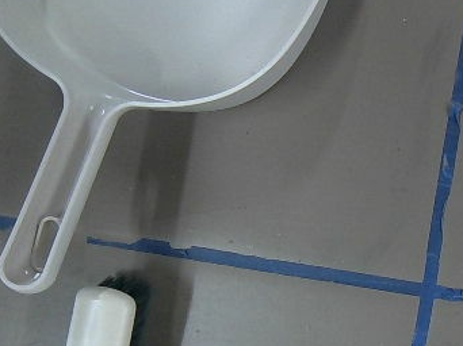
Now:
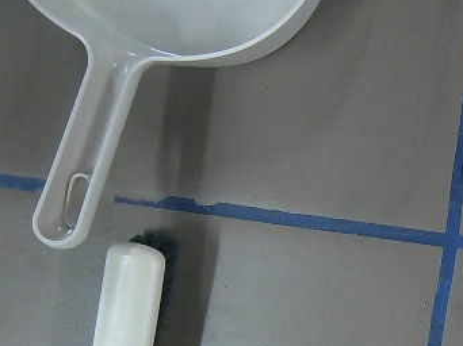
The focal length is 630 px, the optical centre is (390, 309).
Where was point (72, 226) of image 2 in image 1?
[40, 270]
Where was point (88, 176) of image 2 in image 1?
[59, 219]
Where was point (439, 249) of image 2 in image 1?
[416, 299]
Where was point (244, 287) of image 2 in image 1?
[217, 332]
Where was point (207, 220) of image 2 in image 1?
[181, 264]
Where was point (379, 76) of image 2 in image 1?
[360, 125]
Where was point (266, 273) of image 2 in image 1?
[239, 319]
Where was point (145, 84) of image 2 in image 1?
[122, 128]
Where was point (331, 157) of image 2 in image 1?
[309, 204]
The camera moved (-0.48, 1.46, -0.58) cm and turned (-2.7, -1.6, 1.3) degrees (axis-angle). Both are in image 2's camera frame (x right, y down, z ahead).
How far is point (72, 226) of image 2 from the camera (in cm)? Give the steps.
Same point in image 1: (40, 270)
Lens distortion: small
With the camera's turn undone = (40, 270) rotated by (2.7, 1.6, -1.3) degrees = (60, 249)
Parallax in y = 249 - 226 = 23 px
Pixels from centre = 249 - 309 = -60 px
Depth = (focal length × move down - pixels from centre × move ahead) / parallax = (630 × 1.46 - (-60) × (-0.58)) / 23 = (919.8 - 34.8) / 23 = 885 / 23 = 38.5 cm
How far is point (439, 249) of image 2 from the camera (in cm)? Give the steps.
Same point in image 1: (416, 299)
Lens distortion: small
With the camera's turn undone = (416, 299) rotated by (2.7, 1.6, -1.3) degrees = (433, 268)
Parallax in y = 268 - 249 = 19 px
Pixels from centre = 268 - 309 = -41 px
Depth = (focal length × move down - pixels from centre × move ahead) / parallax = (630 × 1.46 - (-41) × (-0.58)) / 19 = (919.8 - 23.78) / 19 = 896.02 / 19 = 47.2 cm
